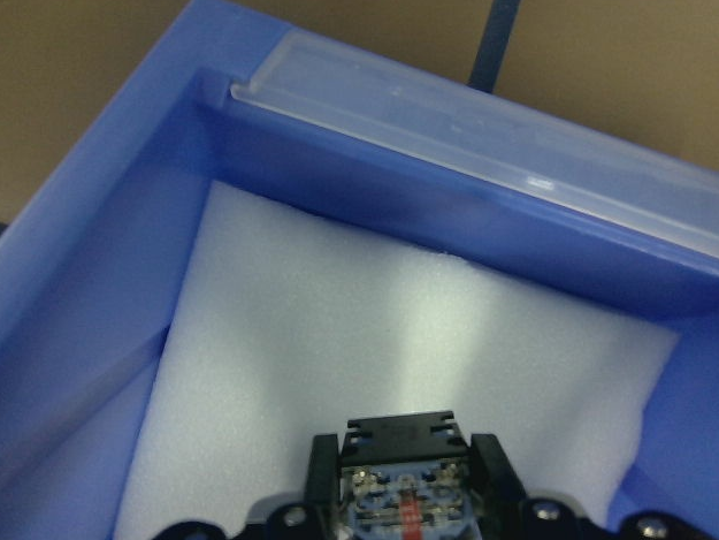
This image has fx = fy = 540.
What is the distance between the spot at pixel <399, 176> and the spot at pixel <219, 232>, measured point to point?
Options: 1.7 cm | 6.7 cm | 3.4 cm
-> 6.7 cm
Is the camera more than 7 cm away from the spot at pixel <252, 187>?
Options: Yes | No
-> Yes
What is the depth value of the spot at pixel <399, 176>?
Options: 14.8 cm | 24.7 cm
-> 14.8 cm
